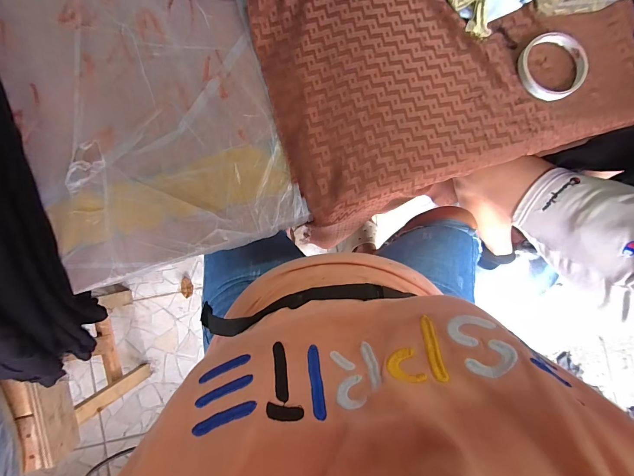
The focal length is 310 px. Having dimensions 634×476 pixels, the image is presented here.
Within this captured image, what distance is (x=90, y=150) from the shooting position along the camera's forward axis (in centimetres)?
40.1

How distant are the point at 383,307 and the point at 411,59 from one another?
344 millimetres

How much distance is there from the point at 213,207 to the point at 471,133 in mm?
344

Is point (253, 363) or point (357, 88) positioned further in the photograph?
point (357, 88)

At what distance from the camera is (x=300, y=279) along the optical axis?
339mm

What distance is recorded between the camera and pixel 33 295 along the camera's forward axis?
0.362 metres

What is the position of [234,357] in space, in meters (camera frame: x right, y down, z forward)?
(-0.052, 0.074, 0.195)

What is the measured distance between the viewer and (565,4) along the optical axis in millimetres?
406

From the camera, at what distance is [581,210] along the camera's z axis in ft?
1.784

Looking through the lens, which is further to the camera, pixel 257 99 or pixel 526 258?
pixel 526 258

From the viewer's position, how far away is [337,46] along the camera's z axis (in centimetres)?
40.6

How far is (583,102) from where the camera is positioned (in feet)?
1.322

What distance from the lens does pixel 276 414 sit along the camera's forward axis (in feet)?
0.539

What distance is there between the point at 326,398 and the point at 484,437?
84mm

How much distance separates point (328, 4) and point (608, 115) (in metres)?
0.398

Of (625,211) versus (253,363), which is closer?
(253,363)

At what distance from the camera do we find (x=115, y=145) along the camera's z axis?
40.2 centimetres

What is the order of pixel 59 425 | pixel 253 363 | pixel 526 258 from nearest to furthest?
pixel 253 363 < pixel 59 425 < pixel 526 258

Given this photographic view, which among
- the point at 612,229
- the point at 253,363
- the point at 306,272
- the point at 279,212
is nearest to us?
the point at 253,363

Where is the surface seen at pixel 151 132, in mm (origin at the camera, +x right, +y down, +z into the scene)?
(-215, -137, 403)

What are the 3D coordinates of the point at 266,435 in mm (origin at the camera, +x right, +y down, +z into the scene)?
(-25, 96, 151)

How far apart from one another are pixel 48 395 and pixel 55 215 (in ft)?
1.378

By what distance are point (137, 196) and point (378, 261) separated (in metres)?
0.314
